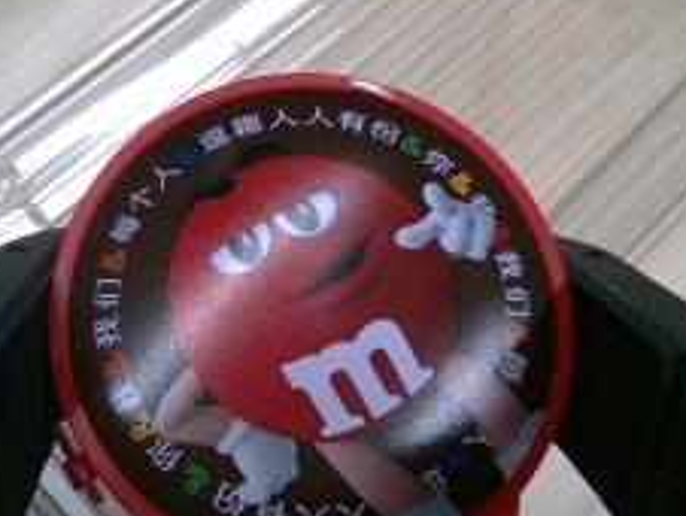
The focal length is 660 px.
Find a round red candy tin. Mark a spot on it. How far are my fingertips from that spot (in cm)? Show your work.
Where the fingertips would meet: at (313, 288), depth ~ 11.2 cm
Round red candy tin: at (311, 311), depth ~ 6.8 cm
Forward = object depth - fingertip depth = 6.8 - 11.2 = -4.4 cm
Right of the fingertips ~ -0.4 cm
Down from the fingertips ~ 0.2 cm
Straight-line distance = sqrt(forward**2 + right**2 + down**2) = sqrt((-4.4)**2 + (-0.4)**2 + 0.2**2) = 4.4 cm
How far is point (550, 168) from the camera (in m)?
0.202
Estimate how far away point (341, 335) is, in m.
0.068
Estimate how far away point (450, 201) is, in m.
0.072
